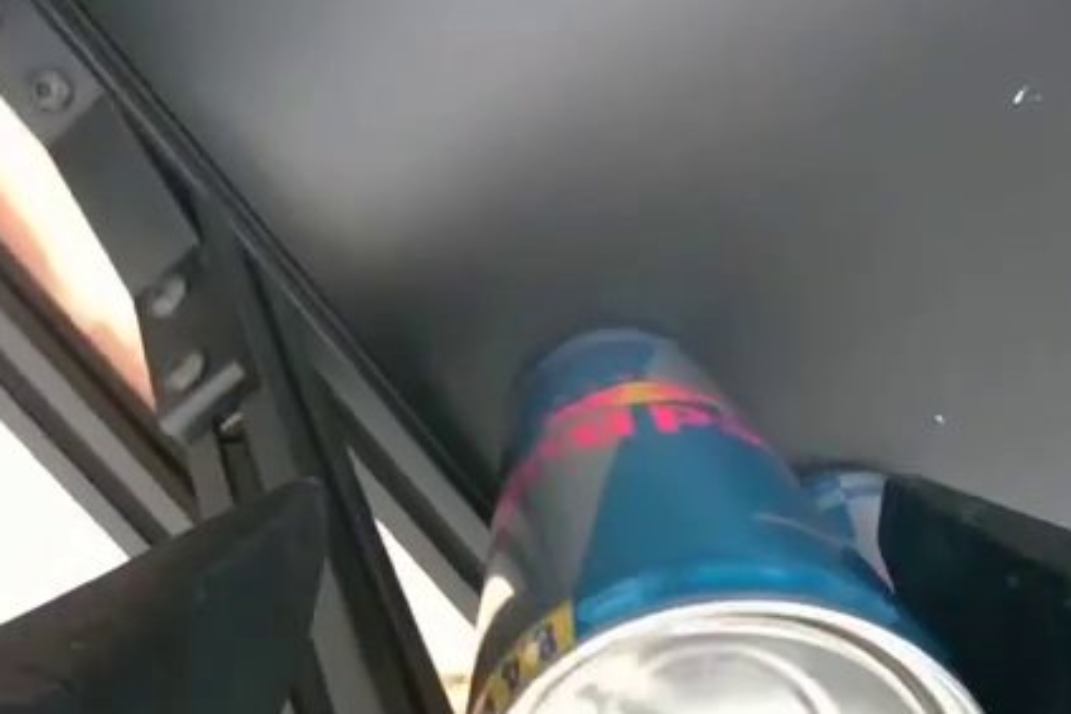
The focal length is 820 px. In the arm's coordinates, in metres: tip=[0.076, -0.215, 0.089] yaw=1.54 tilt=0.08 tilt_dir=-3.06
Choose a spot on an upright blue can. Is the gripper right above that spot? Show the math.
Upright blue can: pixel (682, 593)
Spot straight below the gripper: (599, 517)
Error right in the image ~ 0.006 m
Error up in the image ~ 0.006 m, after correcting for the viewing angle (in raw pixels, the point is below the landing spot)
Image right, in the arm's axes = (cos(yaw), sin(yaw)) = (cos(1.54), sin(1.54)) = (0.031, 1.000)
Image up, in the arm's axes = (-sin(yaw), cos(yaw)) = (-1.000, 0.031)
Move = error right * image right + error up * image up = 0.006 * (0.031, 1.000) + 0.006 * (-1.000, 0.031) = (-0.006, 0.006) m
Target = tip + move = (0.076, -0.215) + (-0.006, 0.006) = (0.070, -0.209) m
Distance to move = sqrt((-0.006)**2 + 0.006**2) = 0.008 m
Lined up (within 0.02 m)? 0.008 < 0.02, so yes
